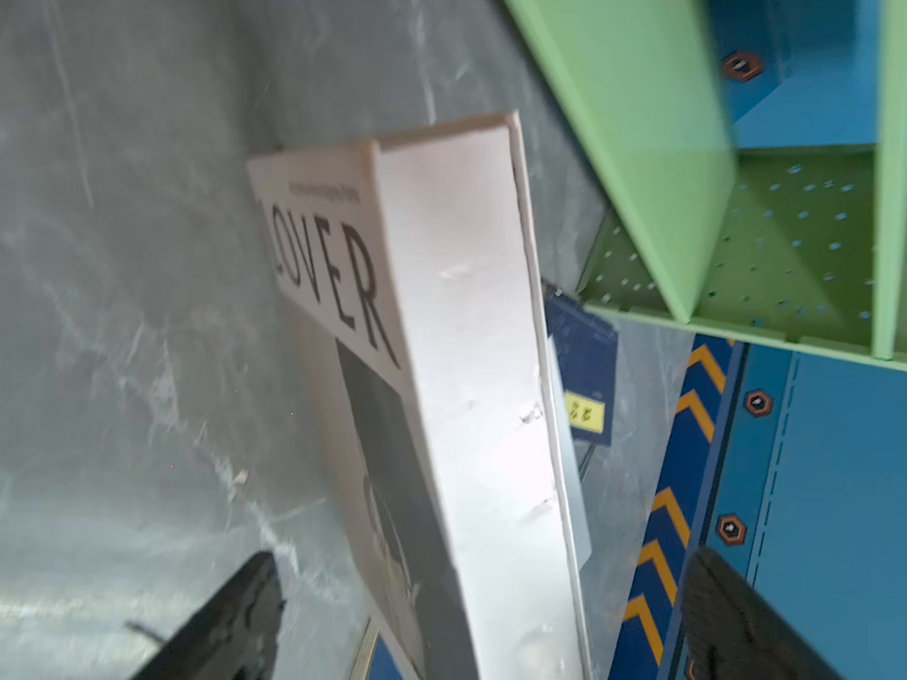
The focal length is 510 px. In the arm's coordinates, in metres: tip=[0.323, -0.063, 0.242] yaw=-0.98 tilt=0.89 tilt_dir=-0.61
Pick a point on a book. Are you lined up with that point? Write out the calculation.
Book: at (469, 394)
Where the gripper would land if lowered vertically: (106, 341)
Offset right in the image ≈ 0.034 m
Offset up in the image ≈ 0.015 m (as if seen from straight overhead; perspective puts the point's pixel below the landing spot)
Image right, in the arm's axes = (cos(yaw), sin(yaw)) = (cos(-0.98), sin(-0.98)) = (0.557, -0.830)
Image up, in the arm's axes = (-sin(yaw), cos(yaw)) = (0.830, 0.557)
Move = offset right · image right + offset up · image up = 0.034 · (0.557, -0.830) + 0.015 · (0.830, 0.557) = (0.031, -0.020) m
Target = tip + move = (0.323, -0.063) + (0.031, -0.020) = (0.354, -0.083) m
Distance to move = √(0.031² + (-0.020)²) = 0.037 m
Lined up (within 0.02 m)? 0.037 ≥ 0.02, so no
